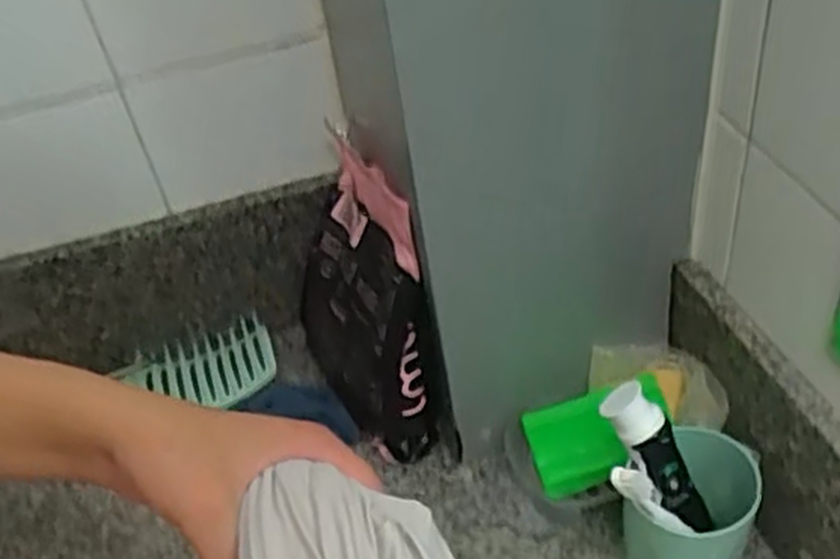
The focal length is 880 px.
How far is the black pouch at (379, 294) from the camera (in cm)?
70.2
